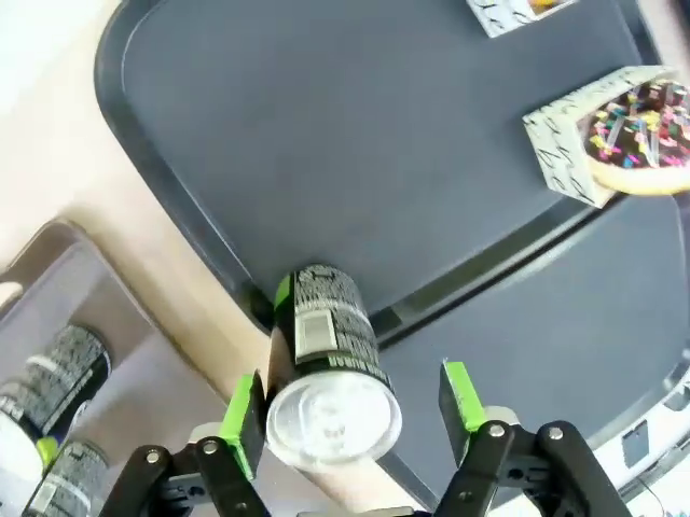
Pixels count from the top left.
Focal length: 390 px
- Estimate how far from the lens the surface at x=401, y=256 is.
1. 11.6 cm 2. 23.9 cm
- 2
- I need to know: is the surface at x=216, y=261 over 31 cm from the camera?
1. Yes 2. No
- 2
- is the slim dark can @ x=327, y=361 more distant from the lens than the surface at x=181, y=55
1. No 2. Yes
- 1
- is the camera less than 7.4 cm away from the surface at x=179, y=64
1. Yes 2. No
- 2
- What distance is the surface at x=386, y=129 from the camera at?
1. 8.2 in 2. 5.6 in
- 1
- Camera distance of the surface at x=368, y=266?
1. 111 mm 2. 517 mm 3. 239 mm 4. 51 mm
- 3
